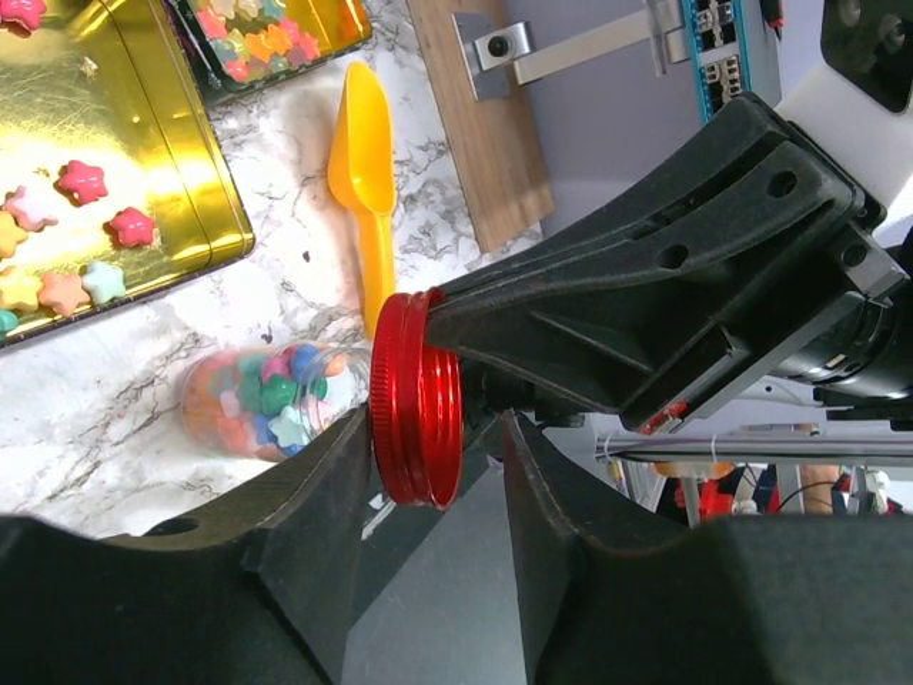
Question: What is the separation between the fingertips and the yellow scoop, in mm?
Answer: Something like 353 mm.

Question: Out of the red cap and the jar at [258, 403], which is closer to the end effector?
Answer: The red cap is the nearer one.

